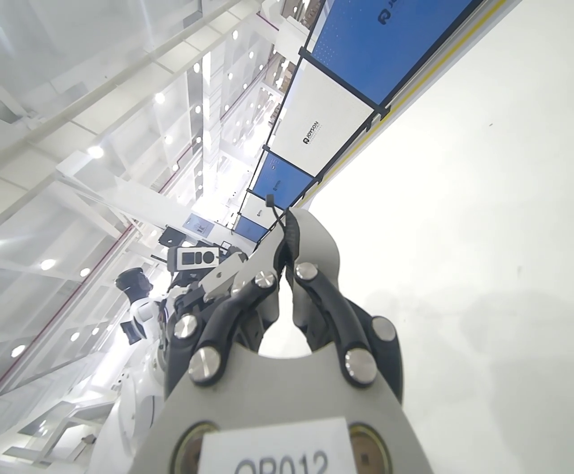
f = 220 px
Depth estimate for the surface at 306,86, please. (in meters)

2.206 m

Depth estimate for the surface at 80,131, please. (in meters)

4.975 m

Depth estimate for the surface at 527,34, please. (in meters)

0.240 m

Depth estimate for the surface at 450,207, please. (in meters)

0.227 m

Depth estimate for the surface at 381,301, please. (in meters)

0.250 m

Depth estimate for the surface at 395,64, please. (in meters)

1.845 m

